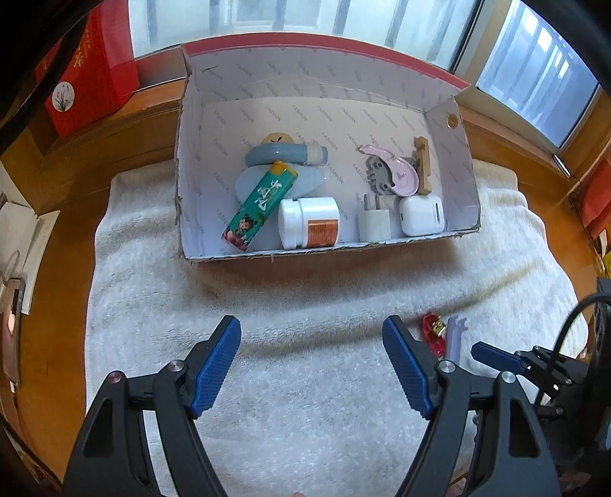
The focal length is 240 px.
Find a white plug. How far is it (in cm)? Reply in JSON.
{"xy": [374, 221], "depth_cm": 20.1}
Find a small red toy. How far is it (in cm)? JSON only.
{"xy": [431, 327], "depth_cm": 17.8}
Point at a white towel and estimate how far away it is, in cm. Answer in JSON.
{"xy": [310, 413], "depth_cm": 14.6}
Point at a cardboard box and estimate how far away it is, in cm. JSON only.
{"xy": [342, 94], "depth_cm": 21.3}
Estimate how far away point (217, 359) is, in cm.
8.2
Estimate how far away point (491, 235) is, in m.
0.255
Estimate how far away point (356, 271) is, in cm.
20.6
